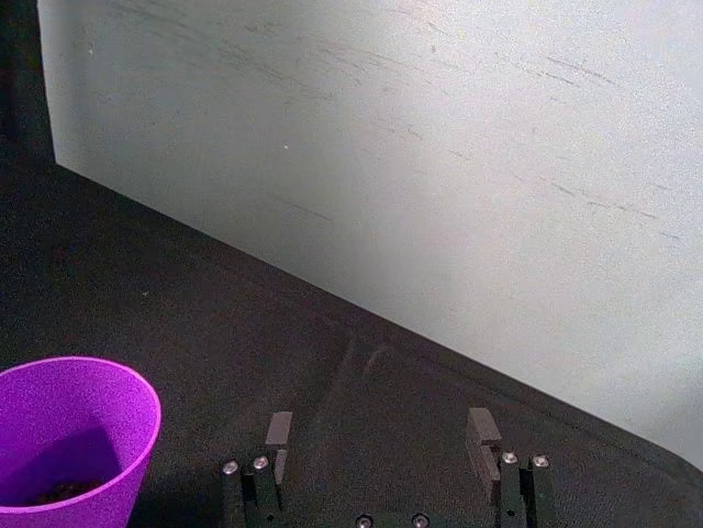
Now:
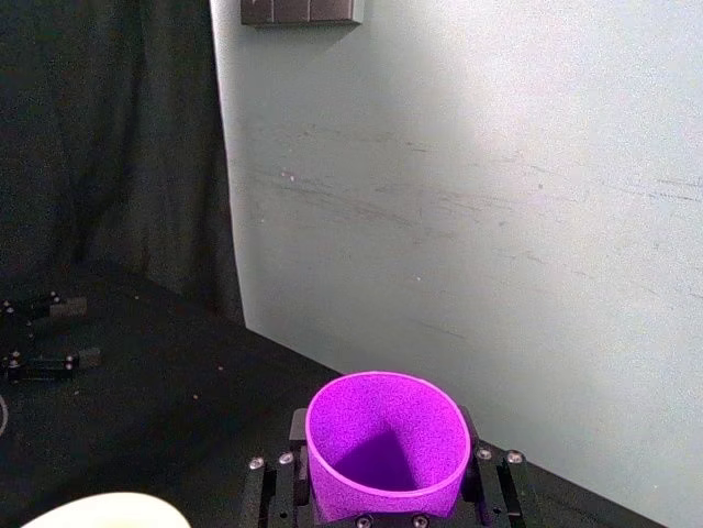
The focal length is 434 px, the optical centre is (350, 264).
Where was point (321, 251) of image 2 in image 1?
[168, 102]
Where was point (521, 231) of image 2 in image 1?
[405, 100]
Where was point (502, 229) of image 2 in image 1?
[385, 95]
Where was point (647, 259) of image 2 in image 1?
[521, 143]
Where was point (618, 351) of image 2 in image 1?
[477, 238]
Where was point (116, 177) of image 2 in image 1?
out of view
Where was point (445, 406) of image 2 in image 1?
moved
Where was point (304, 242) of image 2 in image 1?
[147, 88]
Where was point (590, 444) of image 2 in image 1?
[435, 331]
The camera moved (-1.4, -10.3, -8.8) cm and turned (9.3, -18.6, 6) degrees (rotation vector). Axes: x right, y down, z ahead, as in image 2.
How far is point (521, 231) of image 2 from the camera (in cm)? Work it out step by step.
In image 1: (405, 100)
Lens distortion: small
Without the rotation = (405, 100) rotated by (-9.3, 18.6, -6) degrees = (538, 153)
Disparity in y = 153 − 231 = -78 px
Pixels from centre = 153 − 264 = -111 px
Depth = (focal length × move down − pixels from centre × move ahead) / disparity = (434 × (-10.3) − (-111) × (-8.8)) / (-78) = (-4470.2 − 976.8) / (-78) = -5447 / (-78) = 69.8 cm
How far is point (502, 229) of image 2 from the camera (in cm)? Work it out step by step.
In image 1: (385, 95)
Lens distortion: small
Without the rotation = (385, 95) rotated by (-9.3, 18.6, -6) degrees = (515, 153)
Disparity in y = 153 − 229 = -76 px
Pixels from centre = 153 − 264 = -111 px
Depth = (focal length × move down − pixels from centre × move ahead) / disparity = (434 × (-10.3) − (-111) × (-8.8)) / (-76) = (-4470.2 − 976.8) / (-76) = -5447 / (-76) = 71.7 cm
